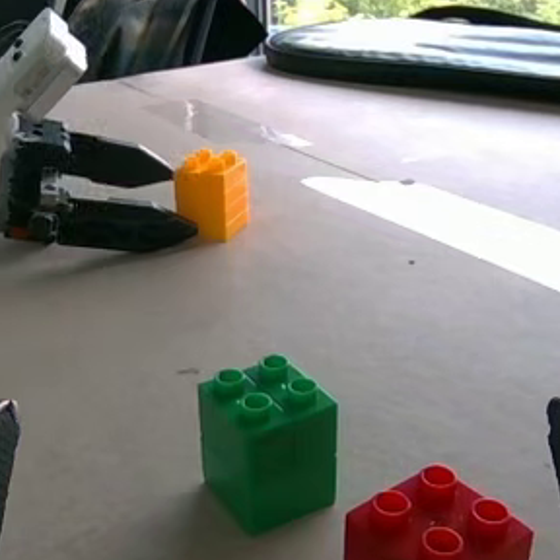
What distance separates the red cube seen at x=436, y=555 from the camera?
[A] 298 millimetres
[B] 161 millimetres
[B] 161 millimetres
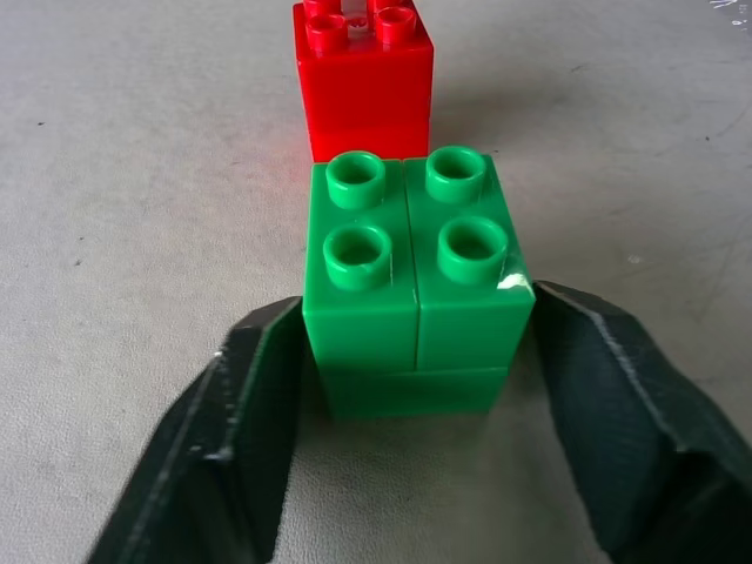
What distance separates the green cube seen at x=476, y=294 from the camera?
[A] 68 millimetres
[B] 9 millimetres
[C] 17 millimetres
[D] 34 millimetres
[A] 68 millimetres
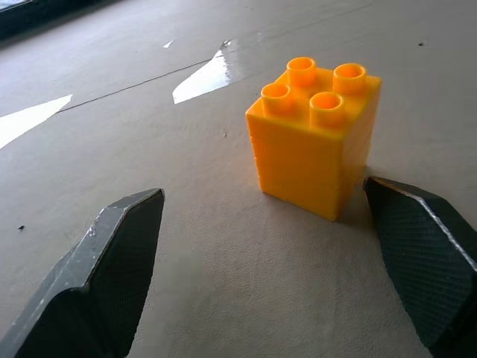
What distance separates the yellow cube from the camera?
[A] 78 millimetres
[B] 223 millimetres
[C] 47 millimetres
[D] 132 millimetres
[A] 78 millimetres
